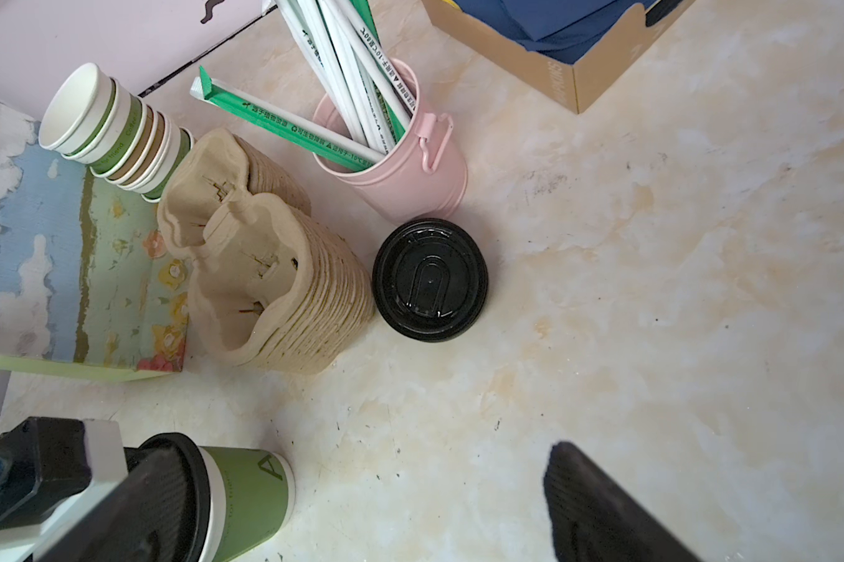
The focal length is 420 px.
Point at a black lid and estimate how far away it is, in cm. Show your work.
Location: (430, 267)
Edges: (372, 280), (488, 280)
Size in the image = 488 − 372 = 116 px
True size ≈ 8.9 cm
Distance from the camera = focal length × true size ÷ size in the image = 420 × 8.9 ÷ 116 = 32.2 cm
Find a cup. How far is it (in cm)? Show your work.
Location: (413, 183)
Edges: (367, 202), (440, 114)
Size in the image = √((440 − 367)² + (202 − 114)²) = 114 px
True size ≈ 8.2 cm
Distance from the camera = focal length × true size ÷ size in the image = 420 × 8.2 ÷ 114 = 30.2 cm
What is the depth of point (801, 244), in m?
0.252
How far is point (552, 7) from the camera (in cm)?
33.4
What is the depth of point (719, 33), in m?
0.313
